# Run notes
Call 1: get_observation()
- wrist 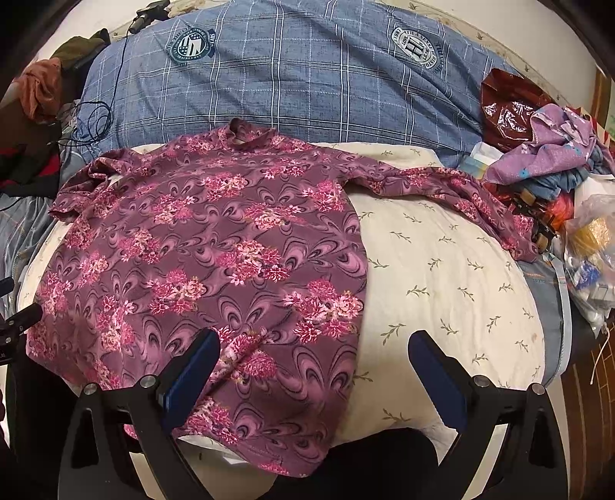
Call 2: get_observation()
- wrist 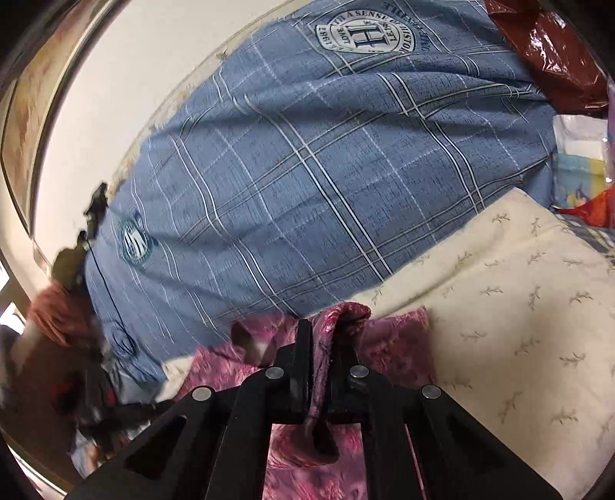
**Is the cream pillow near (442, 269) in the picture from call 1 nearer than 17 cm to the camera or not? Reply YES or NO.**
NO

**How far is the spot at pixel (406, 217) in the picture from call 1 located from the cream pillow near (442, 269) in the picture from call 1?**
approximately 8.8 cm

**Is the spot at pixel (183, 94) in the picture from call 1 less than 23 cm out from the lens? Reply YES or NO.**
NO

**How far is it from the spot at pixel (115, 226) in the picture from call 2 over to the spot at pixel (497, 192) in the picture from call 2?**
approximately 69.6 cm

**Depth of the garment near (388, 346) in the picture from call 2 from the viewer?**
approximately 21.0 cm

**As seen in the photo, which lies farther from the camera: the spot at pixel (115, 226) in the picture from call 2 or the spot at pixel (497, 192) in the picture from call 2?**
the spot at pixel (115, 226) in the picture from call 2

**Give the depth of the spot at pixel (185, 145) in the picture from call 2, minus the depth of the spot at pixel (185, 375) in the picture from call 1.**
22.2 cm

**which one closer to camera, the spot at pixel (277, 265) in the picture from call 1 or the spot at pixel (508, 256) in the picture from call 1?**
the spot at pixel (277, 265) in the picture from call 1

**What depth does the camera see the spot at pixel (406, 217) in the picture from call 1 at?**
approximately 28.5 cm

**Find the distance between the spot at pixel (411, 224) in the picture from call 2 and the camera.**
approximately 25.1 cm

